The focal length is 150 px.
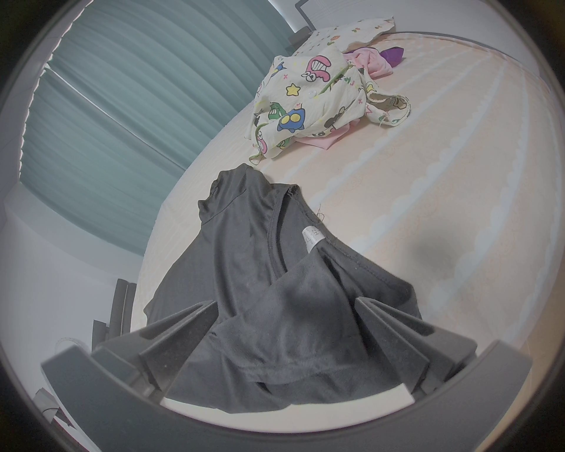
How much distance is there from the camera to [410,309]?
81 mm

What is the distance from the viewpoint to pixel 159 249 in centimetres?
55.5

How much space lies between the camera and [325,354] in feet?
0.312

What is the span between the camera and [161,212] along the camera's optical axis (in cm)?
96.4

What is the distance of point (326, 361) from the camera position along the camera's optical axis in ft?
0.302

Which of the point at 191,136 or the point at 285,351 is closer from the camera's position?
the point at 285,351

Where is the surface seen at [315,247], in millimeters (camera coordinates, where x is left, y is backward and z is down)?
(-32, -148, 21)

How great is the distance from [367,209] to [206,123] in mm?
1581

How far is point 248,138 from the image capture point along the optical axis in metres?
0.291

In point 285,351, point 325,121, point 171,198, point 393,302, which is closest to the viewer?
point 393,302

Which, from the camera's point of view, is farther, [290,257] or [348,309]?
[290,257]

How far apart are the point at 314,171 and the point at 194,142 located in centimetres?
153.6

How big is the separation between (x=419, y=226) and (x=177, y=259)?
46.4 centimetres

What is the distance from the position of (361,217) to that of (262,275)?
125mm

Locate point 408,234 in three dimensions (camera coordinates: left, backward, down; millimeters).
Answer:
(-108, -108, 7)

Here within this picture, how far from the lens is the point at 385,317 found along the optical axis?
6.1 centimetres

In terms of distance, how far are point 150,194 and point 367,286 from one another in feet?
6.767

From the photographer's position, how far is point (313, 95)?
172 mm

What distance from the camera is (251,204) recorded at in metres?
0.227

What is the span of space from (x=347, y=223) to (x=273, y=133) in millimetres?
170

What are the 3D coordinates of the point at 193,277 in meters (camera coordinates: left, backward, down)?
(0.174, -0.264, 0.100)

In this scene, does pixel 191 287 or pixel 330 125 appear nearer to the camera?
pixel 330 125

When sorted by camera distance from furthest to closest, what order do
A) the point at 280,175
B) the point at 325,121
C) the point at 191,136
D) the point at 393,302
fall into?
the point at 191,136, the point at 280,175, the point at 325,121, the point at 393,302
